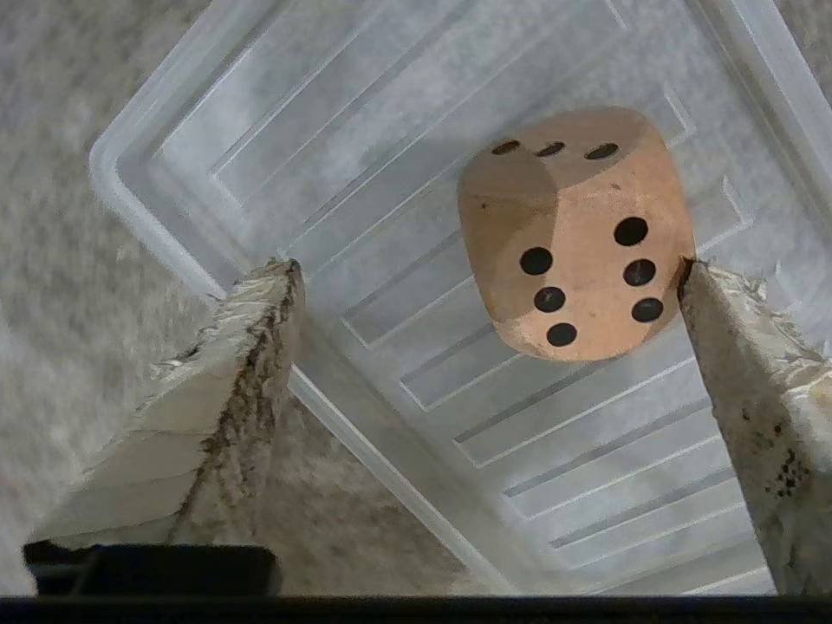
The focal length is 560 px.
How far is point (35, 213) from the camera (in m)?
0.209
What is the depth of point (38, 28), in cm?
17.8
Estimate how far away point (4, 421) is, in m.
0.265
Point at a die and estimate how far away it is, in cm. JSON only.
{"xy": [570, 198], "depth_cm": 10.8}
